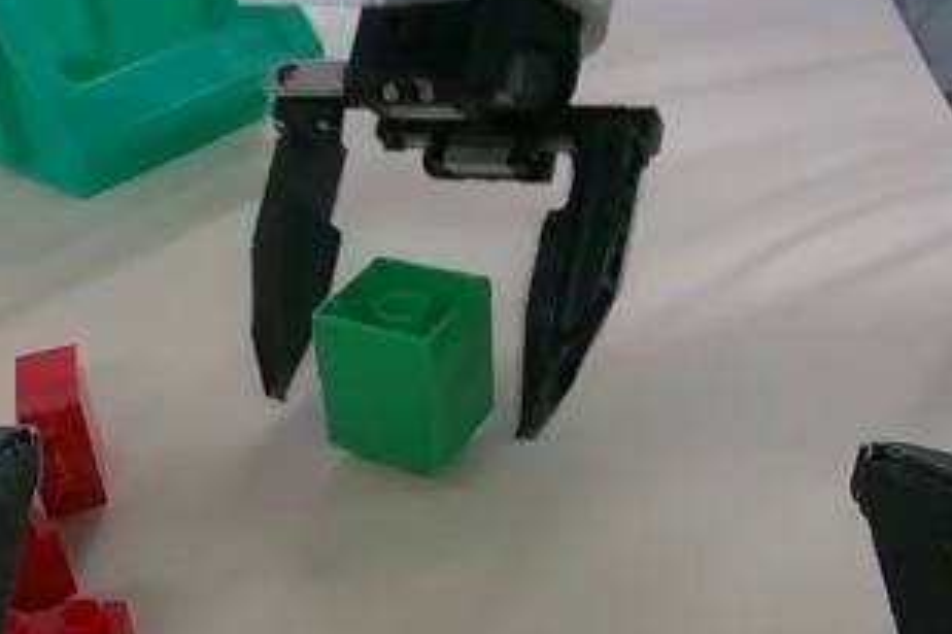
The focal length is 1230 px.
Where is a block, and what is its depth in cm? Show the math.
Position in the image: (403, 363)
Opposite edges: (403, 261), (403, 468)
Size in the image = 468 - 261 = 207 px
True size ≈ 5.1 cm
Depth = focal length × true size / size in the image = 1230 × 5.1 / 207 = 30.3 cm
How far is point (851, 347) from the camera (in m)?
0.328
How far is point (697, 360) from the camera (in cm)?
32.7
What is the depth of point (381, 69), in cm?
28.2
